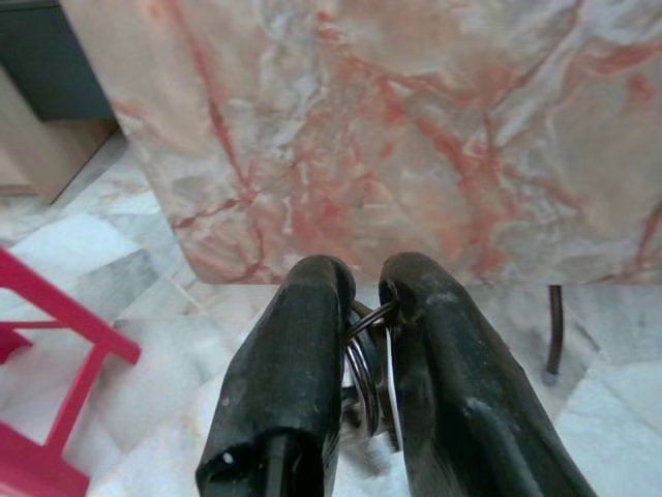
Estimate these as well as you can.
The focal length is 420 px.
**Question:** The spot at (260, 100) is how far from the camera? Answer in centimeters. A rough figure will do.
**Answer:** approx. 49 cm

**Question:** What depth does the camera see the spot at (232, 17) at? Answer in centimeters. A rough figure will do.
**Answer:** approx. 43 cm

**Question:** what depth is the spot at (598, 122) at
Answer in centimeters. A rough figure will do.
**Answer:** approx. 47 cm

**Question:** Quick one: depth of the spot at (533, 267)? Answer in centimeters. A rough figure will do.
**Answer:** approx. 64 cm

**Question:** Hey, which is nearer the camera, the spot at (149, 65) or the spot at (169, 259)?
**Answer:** the spot at (149, 65)

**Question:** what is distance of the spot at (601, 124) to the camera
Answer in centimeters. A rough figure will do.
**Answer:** approx. 47 cm

